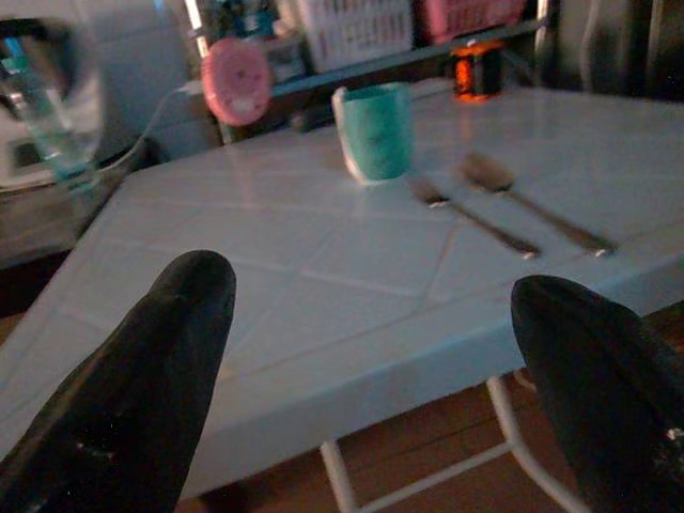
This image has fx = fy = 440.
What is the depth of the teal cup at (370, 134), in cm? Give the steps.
Actual span ≈ 7.4 cm
Edge pixels: (339, 138), (410, 130)
Apparent span = √((410 − 339)² + (138 − 130)²) = 71 px
Distance from the camera = focal length × actual span / apparent span = 440 × 7.4 / 71 = 45.9 cm
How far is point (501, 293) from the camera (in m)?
0.256
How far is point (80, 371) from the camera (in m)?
0.063
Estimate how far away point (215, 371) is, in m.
0.093
